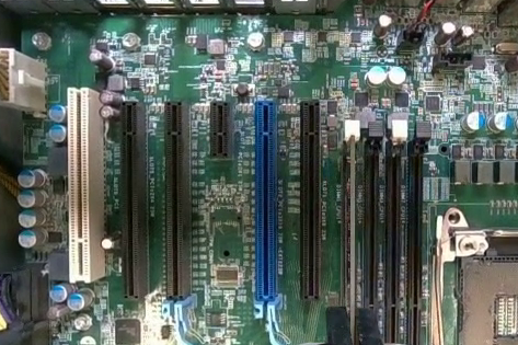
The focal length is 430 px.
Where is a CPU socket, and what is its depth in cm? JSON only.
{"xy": [511, 308], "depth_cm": 20.4}
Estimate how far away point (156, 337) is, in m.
0.202
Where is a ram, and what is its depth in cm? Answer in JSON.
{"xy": [350, 228], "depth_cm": 19.2}
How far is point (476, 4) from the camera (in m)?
0.192
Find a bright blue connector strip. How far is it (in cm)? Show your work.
Pixel: (263, 205)
Endpoints: (266, 100), (266, 302)
Size in pixels = 302 − 100 = 202 px
Real size ≈ 9.0 cm
Depth = focal length × real size / size in pixels = 430 × 9.0 / 202 = 19.2 cm
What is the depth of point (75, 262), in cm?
18.6
